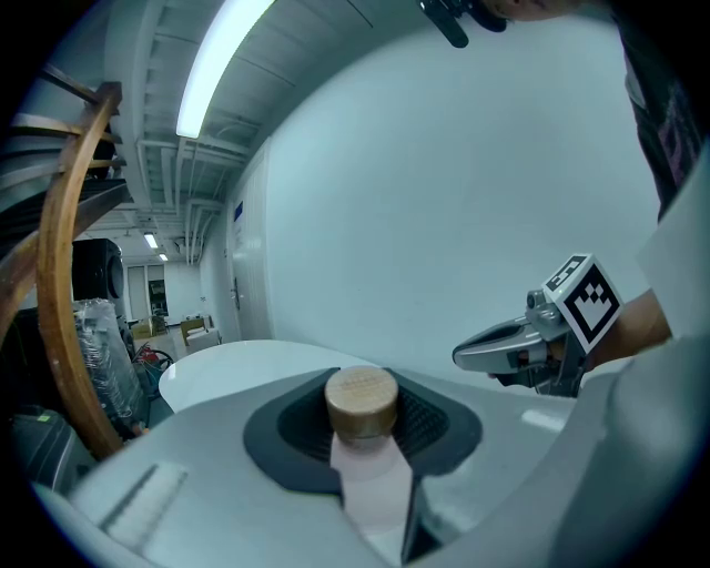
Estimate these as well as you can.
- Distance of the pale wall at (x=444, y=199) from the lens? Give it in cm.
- 36.9 centimeters.
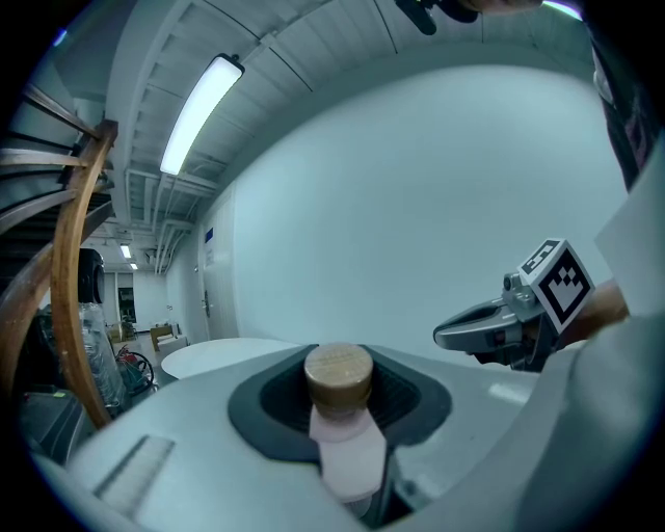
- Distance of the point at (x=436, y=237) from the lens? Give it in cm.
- 49.9 centimeters.
